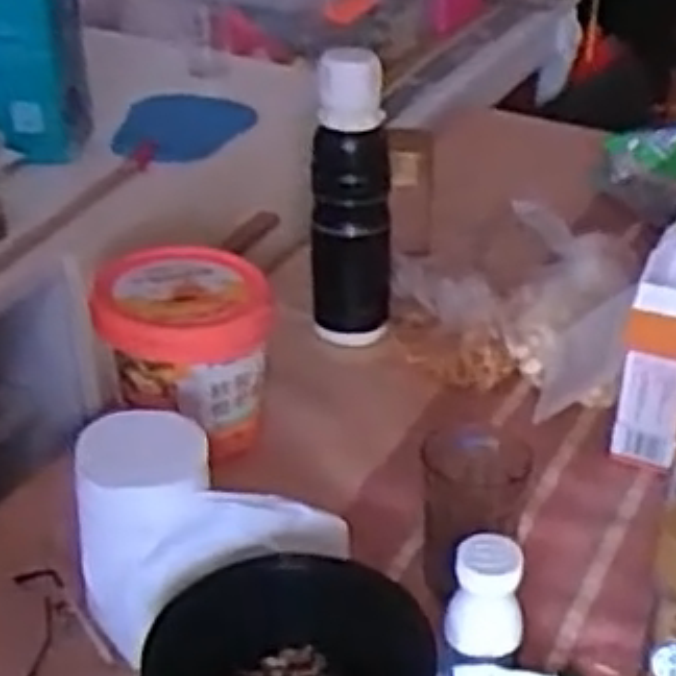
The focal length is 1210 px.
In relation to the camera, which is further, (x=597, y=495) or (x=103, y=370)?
(x=103, y=370)

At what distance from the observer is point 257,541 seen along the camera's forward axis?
0.787 metres

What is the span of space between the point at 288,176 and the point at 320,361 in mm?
266

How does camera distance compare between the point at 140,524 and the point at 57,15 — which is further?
the point at 57,15

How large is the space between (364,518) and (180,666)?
0.209m

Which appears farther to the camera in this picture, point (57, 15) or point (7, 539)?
point (57, 15)

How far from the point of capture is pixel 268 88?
4.479ft

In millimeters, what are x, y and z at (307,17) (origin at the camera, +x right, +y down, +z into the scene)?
(-33, -375, 1486)

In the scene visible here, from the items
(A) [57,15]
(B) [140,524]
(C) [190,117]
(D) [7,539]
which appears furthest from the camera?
(C) [190,117]

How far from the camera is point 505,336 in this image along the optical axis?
3.504 ft

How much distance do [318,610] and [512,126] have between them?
3.090 ft

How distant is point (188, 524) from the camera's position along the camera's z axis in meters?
0.751

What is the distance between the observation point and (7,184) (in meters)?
1.142

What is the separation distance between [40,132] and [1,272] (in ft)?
0.823

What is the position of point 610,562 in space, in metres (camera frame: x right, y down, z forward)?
(0.197, 0.162, 0.858)

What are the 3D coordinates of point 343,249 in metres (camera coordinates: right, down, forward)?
(0.005, -0.075, 1.059)

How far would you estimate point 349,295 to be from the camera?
107.6 centimetres

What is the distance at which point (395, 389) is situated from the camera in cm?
104.3

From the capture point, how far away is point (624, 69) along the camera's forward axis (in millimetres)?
2080

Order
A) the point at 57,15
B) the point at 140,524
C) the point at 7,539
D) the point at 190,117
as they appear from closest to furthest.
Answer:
the point at 140,524
the point at 7,539
the point at 57,15
the point at 190,117

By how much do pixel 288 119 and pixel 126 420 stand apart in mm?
614

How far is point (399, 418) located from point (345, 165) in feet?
0.709

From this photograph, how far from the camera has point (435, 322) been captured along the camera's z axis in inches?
41.97
